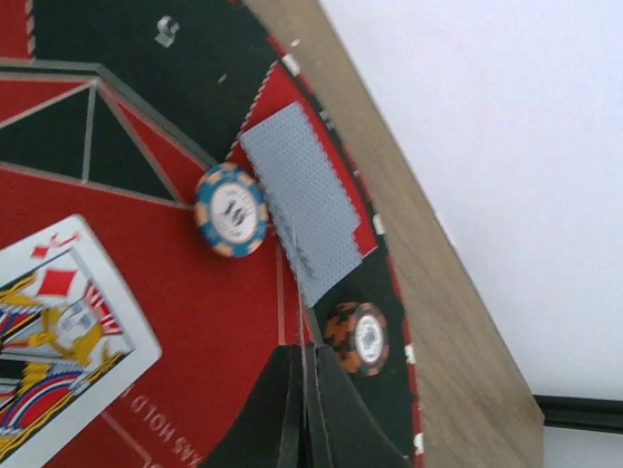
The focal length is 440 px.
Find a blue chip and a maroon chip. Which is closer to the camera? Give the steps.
Blue chip: at (231, 210), depth ≈ 19.5 cm
Maroon chip: at (357, 336), depth ≈ 23.9 cm
Compare the depths: 19.5 < 23.9
Closer to the camera: blue chip
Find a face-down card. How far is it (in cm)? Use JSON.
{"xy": [307, 197], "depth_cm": 23.9}
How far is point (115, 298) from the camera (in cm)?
15.4
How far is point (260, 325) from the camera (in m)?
0.207
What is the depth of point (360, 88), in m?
0.343
